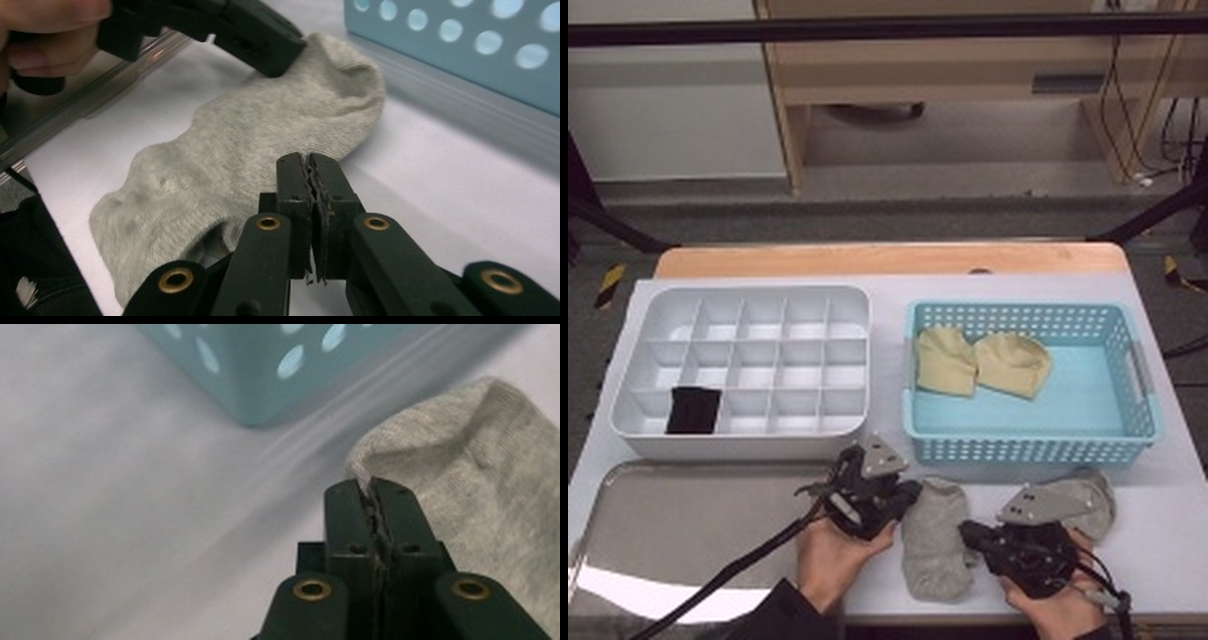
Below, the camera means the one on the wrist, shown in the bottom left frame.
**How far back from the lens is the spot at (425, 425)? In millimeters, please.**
101 mm

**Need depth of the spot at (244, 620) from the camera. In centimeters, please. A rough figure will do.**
10 cm

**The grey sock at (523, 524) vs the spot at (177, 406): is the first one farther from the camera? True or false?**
false

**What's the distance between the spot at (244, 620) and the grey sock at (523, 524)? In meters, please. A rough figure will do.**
0.07 m

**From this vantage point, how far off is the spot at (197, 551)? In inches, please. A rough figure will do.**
4 in

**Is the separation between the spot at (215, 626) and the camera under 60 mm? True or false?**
false

